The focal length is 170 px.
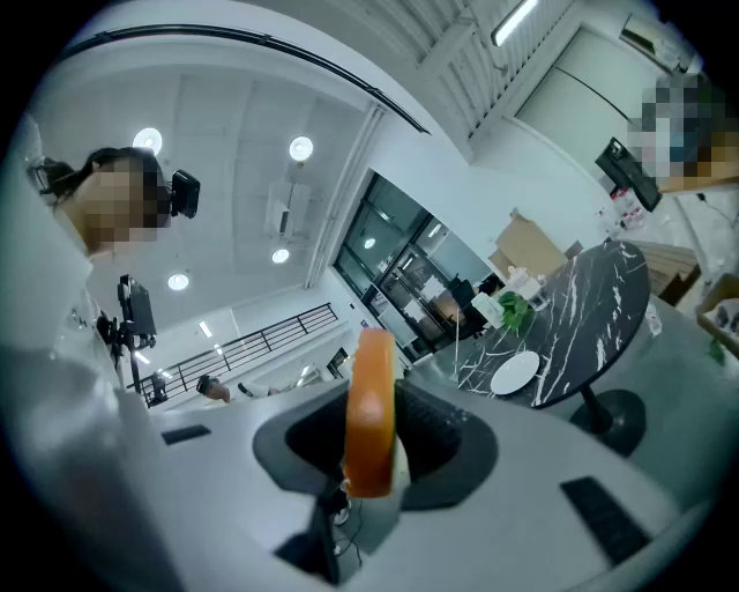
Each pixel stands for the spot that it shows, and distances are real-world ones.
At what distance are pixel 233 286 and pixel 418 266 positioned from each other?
5388 millimetres

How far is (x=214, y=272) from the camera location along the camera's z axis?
12.343 feet

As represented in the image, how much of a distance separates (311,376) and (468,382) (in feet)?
21.025

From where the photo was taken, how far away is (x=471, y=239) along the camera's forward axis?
2.918m

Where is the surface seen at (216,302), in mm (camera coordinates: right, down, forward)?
(-4869, 227, 4295)

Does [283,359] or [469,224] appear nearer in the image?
[469,224]

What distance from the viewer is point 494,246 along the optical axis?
268.0 centimetres

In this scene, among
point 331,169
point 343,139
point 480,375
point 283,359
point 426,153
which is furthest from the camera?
point 283,359

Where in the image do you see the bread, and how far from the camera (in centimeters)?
(370, 412), 7.9 centimeters

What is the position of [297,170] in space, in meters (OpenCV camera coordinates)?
(-1.845, -2.966, 3.451)

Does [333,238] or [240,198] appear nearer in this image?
[240,198]

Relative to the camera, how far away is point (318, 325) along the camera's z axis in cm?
541.4

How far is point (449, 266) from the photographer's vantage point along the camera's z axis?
12.077 ft

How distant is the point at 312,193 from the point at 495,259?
456.6cm

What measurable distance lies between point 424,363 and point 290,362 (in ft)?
12.136

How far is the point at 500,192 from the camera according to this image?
230.8cm

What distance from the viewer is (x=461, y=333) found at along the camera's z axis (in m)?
2.430

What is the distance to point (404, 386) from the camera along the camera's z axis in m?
0.087
